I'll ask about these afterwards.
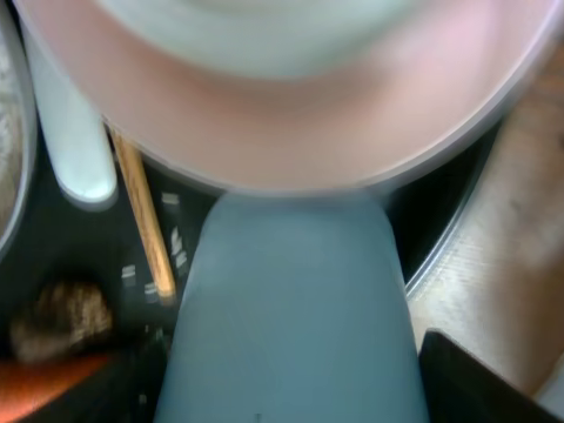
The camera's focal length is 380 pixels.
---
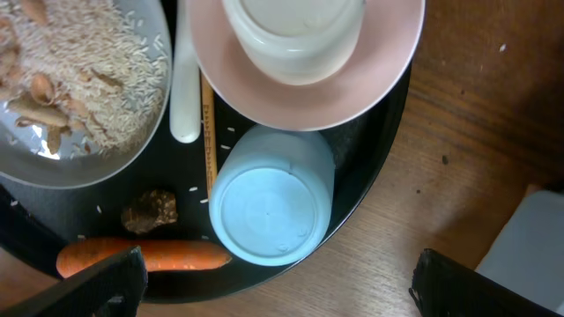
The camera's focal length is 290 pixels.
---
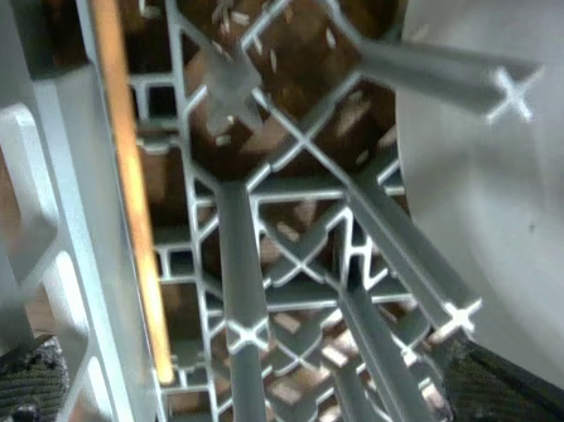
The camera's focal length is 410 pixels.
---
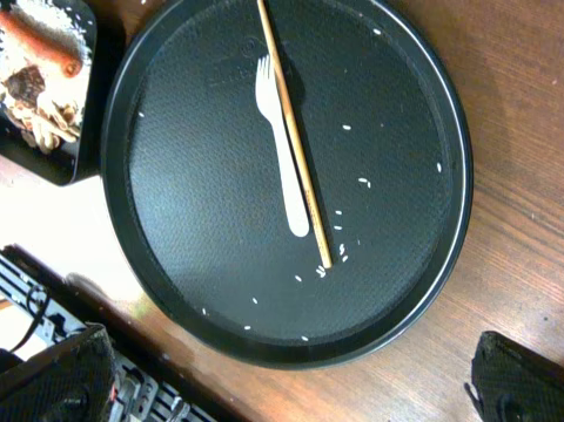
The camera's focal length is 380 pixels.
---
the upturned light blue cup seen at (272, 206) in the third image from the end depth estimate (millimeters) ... 137
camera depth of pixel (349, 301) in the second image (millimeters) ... 230
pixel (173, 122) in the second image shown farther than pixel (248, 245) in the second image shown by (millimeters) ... 55
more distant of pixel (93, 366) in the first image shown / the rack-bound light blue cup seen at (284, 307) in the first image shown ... pixel (93, 366) in the first image shown
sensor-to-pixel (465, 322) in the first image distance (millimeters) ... 180
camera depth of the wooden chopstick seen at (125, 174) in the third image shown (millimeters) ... 150
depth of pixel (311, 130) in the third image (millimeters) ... 166
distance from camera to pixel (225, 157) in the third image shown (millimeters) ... 167
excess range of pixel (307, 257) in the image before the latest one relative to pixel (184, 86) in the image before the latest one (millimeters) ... 35
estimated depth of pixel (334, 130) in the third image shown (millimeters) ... 170
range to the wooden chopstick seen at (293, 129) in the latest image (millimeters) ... 333
